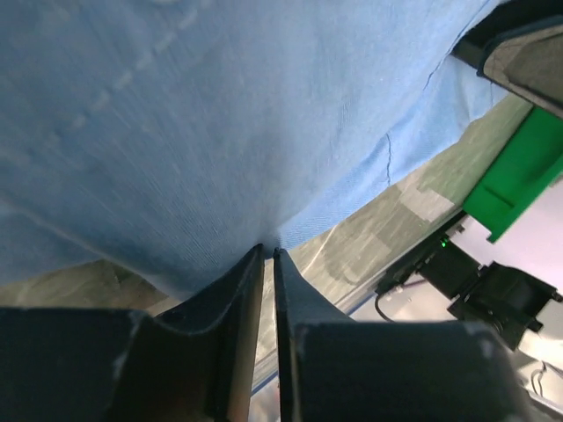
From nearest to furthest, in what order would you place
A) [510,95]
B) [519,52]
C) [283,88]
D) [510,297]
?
[283,88]
[519,52]
[510,95]
[510,297]

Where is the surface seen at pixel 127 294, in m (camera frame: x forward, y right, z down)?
(0.114, -0.051, 0.027)

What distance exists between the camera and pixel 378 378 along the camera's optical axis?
0.098ft

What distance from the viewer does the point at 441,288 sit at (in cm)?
44.2

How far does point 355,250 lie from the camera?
26.5cm

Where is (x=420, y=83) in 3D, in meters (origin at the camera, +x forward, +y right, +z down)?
(0.146, 0.060, -0.056)

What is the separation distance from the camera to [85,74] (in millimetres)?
62

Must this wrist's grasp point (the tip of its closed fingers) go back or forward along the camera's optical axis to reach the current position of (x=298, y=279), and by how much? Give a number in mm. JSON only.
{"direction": "back", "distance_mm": 44}

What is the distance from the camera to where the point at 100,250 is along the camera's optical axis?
9.0 centimetres

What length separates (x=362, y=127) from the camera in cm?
13.9

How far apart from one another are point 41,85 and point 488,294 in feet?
1.49

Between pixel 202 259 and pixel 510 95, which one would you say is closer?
pixel 202 259

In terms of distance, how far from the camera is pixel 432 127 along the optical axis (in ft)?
0.58

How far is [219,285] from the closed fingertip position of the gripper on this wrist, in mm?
52

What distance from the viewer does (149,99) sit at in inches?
2.85

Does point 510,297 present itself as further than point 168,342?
Yes

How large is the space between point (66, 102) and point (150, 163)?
0.02m

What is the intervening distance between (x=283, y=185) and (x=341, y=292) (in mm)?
223

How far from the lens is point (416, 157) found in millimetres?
190

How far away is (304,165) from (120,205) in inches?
2.65

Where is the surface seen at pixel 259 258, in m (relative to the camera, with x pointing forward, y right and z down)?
(0.138, -0.008, 0.018)

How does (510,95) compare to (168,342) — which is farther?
(510,95)

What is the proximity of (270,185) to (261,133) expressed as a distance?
0.03 m

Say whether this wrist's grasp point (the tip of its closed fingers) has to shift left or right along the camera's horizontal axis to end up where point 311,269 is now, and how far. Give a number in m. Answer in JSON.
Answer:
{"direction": "right", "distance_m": 0.026}

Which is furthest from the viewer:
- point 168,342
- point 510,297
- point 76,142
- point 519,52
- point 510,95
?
point 510,297

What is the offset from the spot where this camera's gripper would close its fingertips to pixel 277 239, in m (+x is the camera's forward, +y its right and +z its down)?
(0.006, 0.005, -0.006)

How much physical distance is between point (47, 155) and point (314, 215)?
12.0 centimetres
